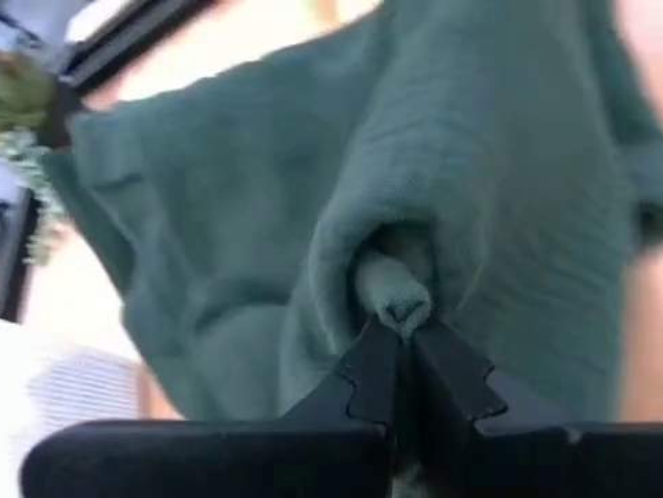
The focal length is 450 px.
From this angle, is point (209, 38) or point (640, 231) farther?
point (209, 38)

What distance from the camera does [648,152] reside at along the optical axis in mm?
174

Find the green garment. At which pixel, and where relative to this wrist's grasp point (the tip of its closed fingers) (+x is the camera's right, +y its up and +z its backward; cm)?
[392,293], offset (-0.5, 1.0, 1.2)

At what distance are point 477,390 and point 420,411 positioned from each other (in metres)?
0.025

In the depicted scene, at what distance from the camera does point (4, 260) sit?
1.600 ft

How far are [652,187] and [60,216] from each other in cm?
51.6

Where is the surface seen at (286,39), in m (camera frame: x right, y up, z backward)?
(-0.035, 0.167, -0.362)

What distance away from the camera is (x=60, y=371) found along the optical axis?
264 millimetres

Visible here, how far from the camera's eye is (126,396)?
0.296m

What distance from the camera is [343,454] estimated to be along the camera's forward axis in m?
0.034

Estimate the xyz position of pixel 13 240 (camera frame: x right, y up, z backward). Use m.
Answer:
(-0.335, 0.009, -0.496)

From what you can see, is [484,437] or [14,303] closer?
[484,437]

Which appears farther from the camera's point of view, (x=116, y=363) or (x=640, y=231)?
(x=116, y=363)

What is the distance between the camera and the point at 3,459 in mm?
222

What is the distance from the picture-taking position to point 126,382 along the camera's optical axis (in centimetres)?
30.1

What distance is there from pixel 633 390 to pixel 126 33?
1.857 ft

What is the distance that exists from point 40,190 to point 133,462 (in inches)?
20.82

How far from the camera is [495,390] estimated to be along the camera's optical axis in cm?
6.3
